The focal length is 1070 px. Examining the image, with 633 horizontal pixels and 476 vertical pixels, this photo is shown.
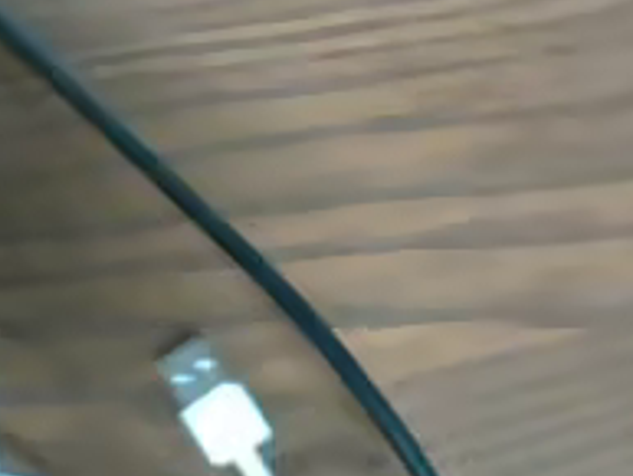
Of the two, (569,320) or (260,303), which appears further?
(569,320)

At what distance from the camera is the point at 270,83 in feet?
0.86

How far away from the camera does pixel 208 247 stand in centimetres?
24.6

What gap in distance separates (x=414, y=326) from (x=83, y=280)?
0.08m

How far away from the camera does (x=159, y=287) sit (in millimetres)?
239

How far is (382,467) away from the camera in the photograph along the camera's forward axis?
24.4 cm

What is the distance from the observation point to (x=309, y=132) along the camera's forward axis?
263 millimetres

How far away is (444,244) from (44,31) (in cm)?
10.7

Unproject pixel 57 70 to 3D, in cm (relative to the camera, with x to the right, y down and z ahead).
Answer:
(-6.0, -3.9, 24.5)

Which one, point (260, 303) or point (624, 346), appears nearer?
point (260, 303)

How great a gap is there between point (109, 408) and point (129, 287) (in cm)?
2.8

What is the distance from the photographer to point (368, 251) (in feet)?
0.85

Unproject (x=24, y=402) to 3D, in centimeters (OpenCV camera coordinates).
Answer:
(-6.2, 3.5, 22.2)

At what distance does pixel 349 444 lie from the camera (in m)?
0.24

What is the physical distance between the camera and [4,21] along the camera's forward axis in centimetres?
24.4

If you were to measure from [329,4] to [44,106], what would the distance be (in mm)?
77
